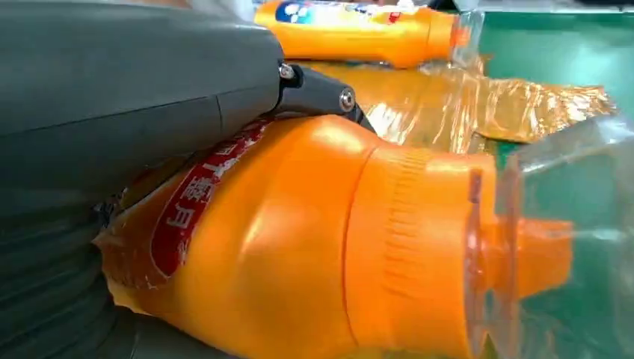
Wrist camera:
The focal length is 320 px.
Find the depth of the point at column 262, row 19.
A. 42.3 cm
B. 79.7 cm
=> A
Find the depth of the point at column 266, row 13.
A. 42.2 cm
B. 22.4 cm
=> A
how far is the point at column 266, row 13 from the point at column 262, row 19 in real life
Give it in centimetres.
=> 0.8 cm
